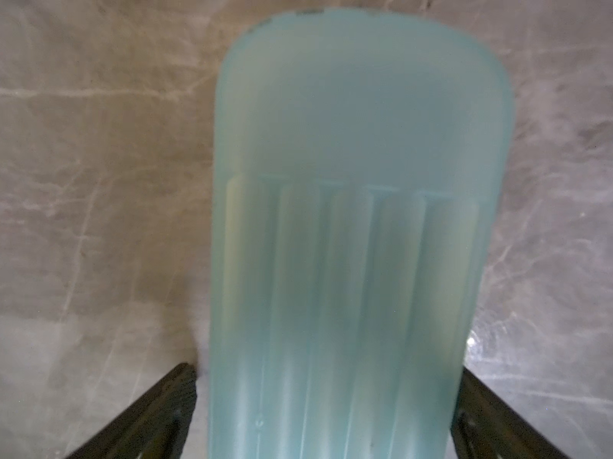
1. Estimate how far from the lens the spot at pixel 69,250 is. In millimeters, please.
Approximately 95 millimeters.
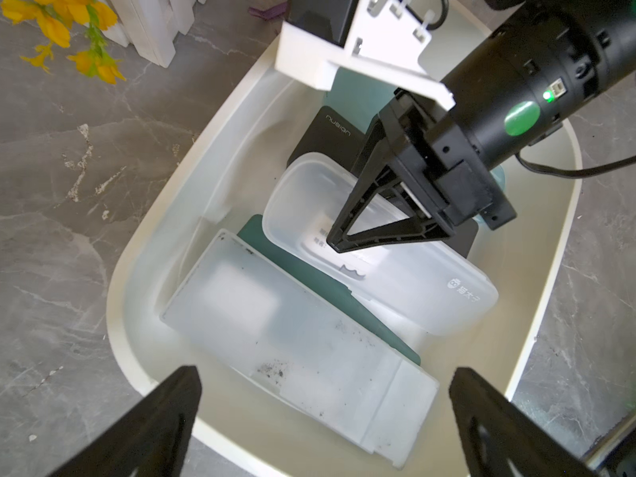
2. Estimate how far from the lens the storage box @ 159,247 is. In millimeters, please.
Approximately 170 millimeters.
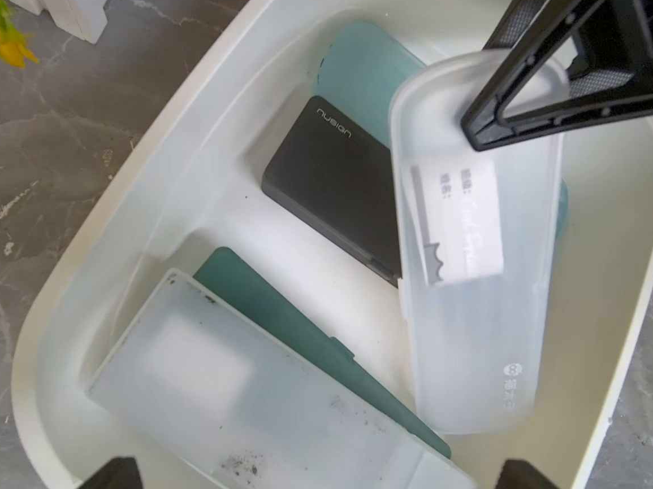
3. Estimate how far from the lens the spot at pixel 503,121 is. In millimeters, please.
Approximately 163 millimeters.
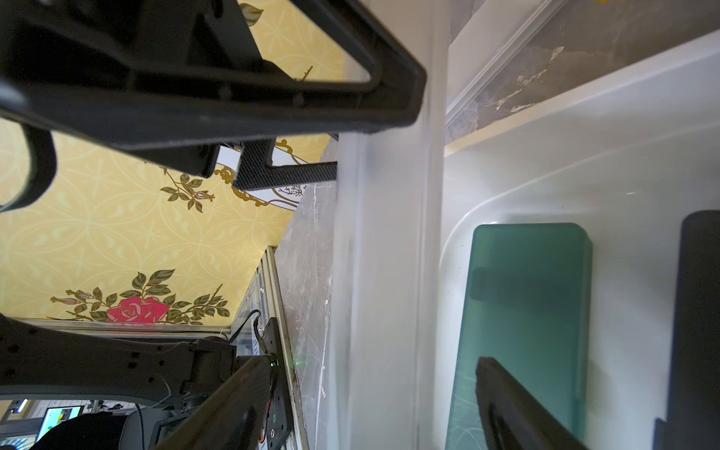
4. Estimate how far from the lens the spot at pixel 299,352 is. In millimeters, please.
Approximately 402 millimeters.
